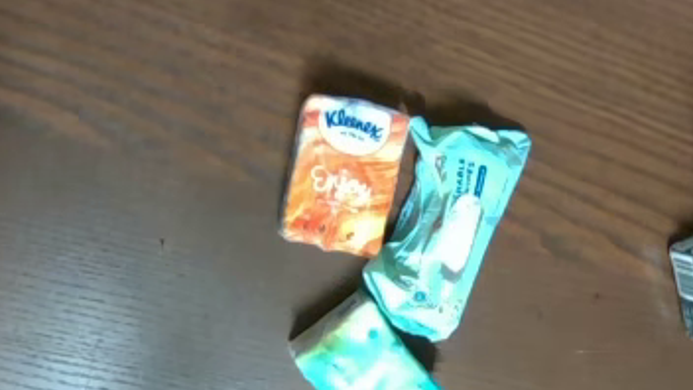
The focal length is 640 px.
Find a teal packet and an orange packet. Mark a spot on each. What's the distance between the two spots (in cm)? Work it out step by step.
Teal packet: pixel (420, 272), depth ≈ 32.9 cm
Orange packet: pixel (355, 132), depth ≈ 31.1 cm
Difference in the image plane ≈ 7.6 cm
Depth difference = 32.9 - 31.1 = 1.8 cm
Total distance = √(difference in the image plane² + depth difference²) = √(7.6² + 1.8²) = 7.8 cm
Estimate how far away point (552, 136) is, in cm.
36.5
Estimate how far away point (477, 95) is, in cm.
35.2
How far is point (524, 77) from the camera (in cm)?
35.5
